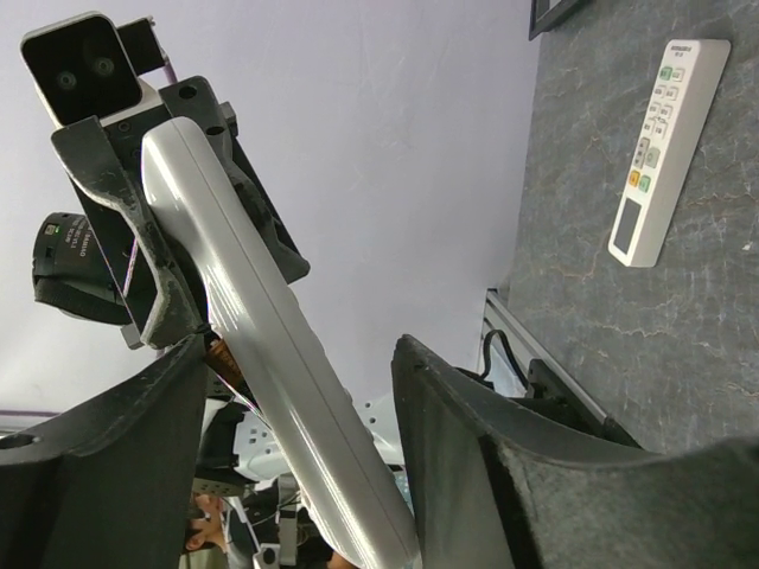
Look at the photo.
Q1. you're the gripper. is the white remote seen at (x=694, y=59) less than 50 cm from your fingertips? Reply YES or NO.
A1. YES.

